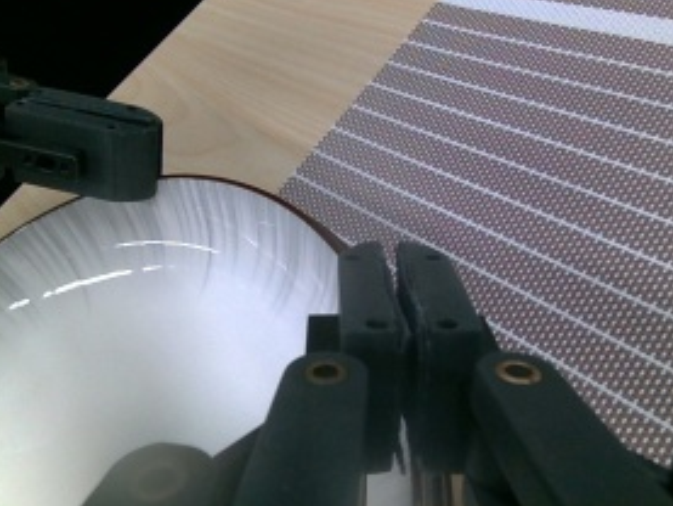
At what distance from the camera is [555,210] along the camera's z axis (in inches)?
6.25

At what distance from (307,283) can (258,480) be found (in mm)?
104

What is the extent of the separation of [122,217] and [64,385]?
62 millimetres

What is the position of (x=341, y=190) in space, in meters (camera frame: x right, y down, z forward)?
(0.002, -0.023, 0.196)

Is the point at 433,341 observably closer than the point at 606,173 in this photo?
Yes

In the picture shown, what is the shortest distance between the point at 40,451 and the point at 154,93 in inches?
7.20

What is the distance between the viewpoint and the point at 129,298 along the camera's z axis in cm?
18.2

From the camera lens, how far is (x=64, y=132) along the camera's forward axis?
14.8 cm

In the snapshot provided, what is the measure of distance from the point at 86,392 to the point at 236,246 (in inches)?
2.94

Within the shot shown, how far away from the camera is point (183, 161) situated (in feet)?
0.792

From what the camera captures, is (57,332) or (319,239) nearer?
(319,239)

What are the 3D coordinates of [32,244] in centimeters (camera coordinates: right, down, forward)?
(-10.4, -0.3, 18.1)

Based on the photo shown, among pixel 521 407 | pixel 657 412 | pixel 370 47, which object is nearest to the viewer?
pixel 521 407

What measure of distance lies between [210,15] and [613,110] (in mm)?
226

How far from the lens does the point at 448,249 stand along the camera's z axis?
6.57 inches

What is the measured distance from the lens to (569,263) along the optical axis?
149 millimetres

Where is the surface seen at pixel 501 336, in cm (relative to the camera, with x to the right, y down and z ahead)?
(4.6, 2.3, 14.7)

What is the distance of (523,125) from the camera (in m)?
0.179

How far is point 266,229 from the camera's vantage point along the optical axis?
0.535 feet

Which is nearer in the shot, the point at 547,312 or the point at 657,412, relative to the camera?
the point at 657,412

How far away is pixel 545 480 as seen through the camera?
0.052m

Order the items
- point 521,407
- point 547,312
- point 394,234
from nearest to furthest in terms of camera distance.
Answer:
point 521,407 → point 547,312 → point 394,234

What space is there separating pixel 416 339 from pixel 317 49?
0.639 ft
